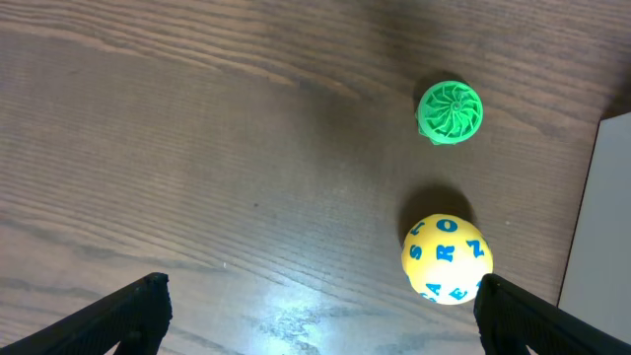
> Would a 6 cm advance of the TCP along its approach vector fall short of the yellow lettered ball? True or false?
True.
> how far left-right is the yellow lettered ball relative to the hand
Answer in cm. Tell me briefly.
Maybe 9.0 cm right.
